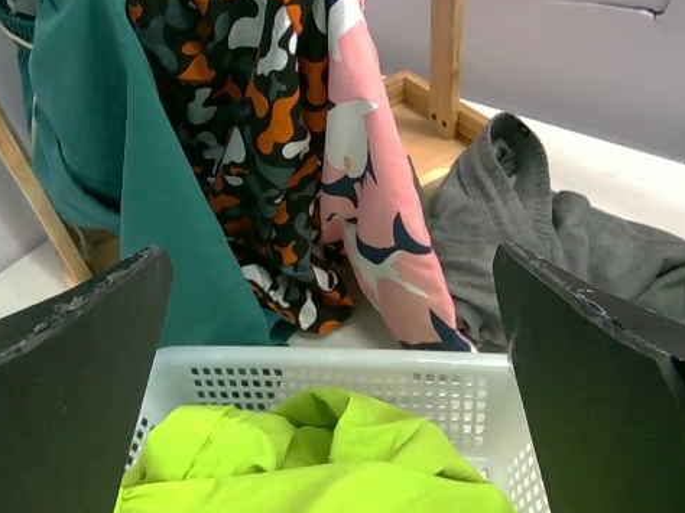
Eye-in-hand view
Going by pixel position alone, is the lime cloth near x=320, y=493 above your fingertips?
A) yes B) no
B)
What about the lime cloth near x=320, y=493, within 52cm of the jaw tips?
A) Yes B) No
A)
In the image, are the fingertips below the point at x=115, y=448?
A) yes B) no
B)
